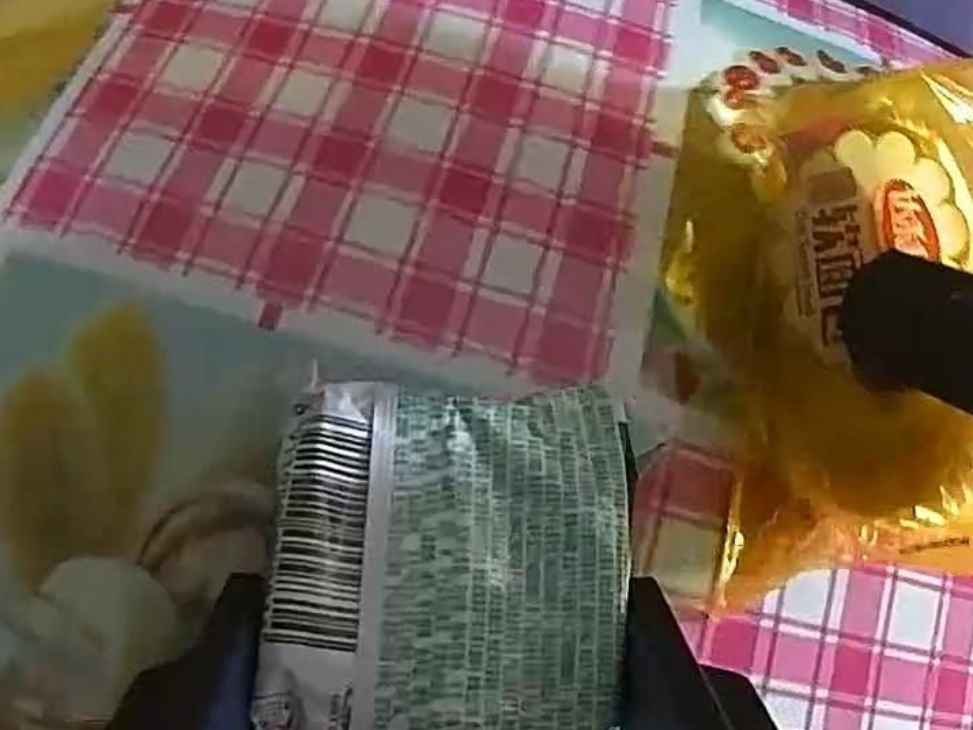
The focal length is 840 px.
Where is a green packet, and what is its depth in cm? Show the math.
Pixel: (460, 601)
Edges: (267, 606), (624, 604)
Size in the image = sqrt((624 - 267)^2 + (606 - 604)^2) = 357 px
True size: about 4.7 cm
Distance = focal length * true size / size in the image = 840 * 4.7 / 357 = 11.1 cm
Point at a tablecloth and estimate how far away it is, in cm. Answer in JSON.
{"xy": [365, 70], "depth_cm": 17.3}
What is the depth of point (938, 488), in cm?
10.9
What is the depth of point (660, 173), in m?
0.169
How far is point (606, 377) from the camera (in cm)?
15.1
